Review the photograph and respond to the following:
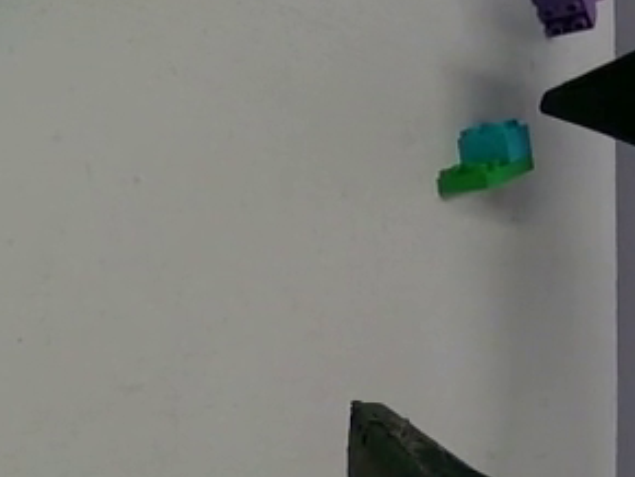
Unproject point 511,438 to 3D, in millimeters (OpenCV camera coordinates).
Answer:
(131, 137, 601)

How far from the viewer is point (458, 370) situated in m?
0.544

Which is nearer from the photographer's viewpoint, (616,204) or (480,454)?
(480,454)

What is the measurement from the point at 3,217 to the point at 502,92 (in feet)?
1.319

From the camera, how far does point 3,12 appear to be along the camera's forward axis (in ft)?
0.967

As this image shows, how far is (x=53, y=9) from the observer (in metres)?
0.313

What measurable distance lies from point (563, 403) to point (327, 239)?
32.2cm

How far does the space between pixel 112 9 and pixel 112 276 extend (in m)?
0.104

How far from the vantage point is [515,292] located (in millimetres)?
614

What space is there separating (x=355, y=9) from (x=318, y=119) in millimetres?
71

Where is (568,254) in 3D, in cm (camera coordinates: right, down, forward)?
(18.7, 1.4, 68.7)

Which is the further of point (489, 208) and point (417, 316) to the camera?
point (489, 208)

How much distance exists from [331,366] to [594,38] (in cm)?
43.2

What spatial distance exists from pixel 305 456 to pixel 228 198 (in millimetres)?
134

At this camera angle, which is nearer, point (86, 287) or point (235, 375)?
point (86, 287)

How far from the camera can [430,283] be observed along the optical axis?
521mm

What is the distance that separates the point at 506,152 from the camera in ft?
1.789

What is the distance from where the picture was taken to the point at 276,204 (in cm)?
41.1

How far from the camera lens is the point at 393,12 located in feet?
1.642

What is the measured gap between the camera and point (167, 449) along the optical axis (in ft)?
1.133

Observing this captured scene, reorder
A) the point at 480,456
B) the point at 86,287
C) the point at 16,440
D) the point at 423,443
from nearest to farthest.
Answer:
the point at 423,443
the point at 16,440
the point at 86,287
the point at 480,456

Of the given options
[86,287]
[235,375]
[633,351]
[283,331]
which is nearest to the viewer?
[86,287]

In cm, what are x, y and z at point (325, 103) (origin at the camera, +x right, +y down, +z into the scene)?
(0.3, -6.7, 44.6)
